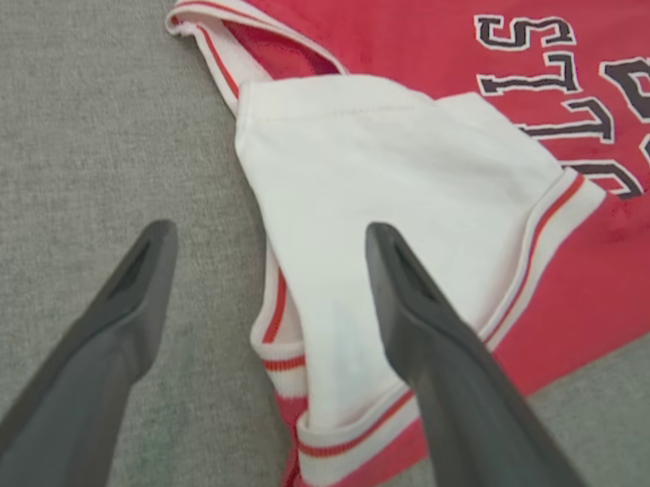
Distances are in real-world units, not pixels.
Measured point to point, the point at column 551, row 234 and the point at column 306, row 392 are 0.115 metres apart.
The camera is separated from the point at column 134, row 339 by 0.079 metres.
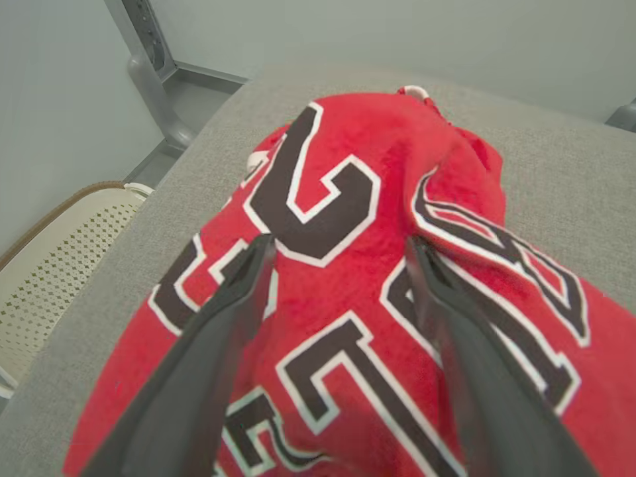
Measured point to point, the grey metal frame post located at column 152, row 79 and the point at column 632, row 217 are 0.700 metres apart.
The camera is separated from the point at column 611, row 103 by 0.504 metres.
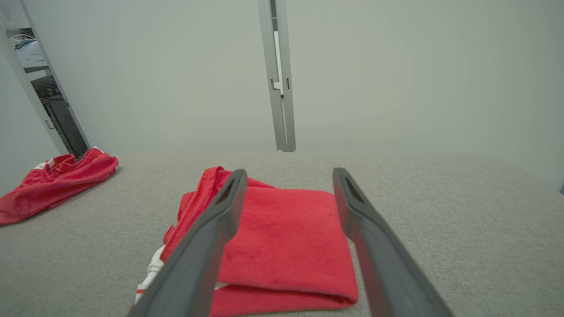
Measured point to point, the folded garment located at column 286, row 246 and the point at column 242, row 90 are 0.655 metres apart.
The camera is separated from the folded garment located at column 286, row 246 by 0.227 metres.
